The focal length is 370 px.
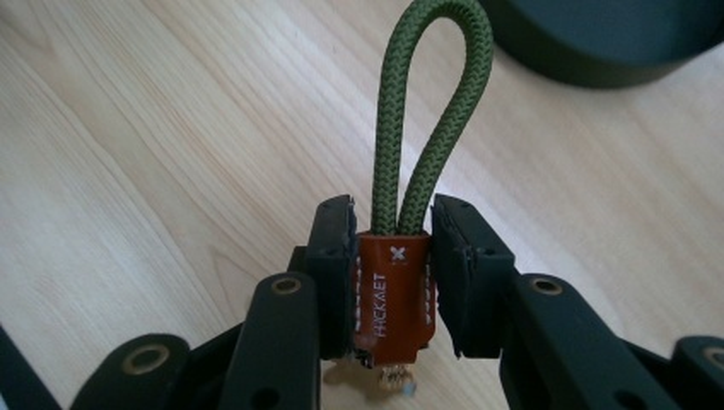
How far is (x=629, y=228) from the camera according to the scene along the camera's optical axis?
7.39 inches

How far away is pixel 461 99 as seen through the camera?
90 mm

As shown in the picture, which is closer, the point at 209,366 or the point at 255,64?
the point at 209,366

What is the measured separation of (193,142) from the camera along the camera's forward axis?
0.629 feet

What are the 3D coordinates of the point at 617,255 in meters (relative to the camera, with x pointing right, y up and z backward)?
(0.129, -0.026, -0.186)

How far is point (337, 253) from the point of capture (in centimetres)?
7.7

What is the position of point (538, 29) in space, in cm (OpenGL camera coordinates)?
(8.3, 8.1, -17.2)

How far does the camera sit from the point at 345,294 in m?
0.078

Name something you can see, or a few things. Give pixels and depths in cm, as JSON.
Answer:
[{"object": "brown stitched leather sleeve", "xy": [391, 296], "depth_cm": 9.4}]

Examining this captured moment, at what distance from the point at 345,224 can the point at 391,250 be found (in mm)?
14

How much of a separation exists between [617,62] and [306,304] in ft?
0.602

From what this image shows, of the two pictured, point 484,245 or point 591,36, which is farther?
point 591,36

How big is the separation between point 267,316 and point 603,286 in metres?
0.184

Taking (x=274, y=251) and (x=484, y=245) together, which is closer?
(x=484, y=245)

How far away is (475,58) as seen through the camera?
89 mm

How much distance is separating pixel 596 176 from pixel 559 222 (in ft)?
0.105

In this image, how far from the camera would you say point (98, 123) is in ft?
0.632

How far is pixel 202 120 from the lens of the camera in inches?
7.60
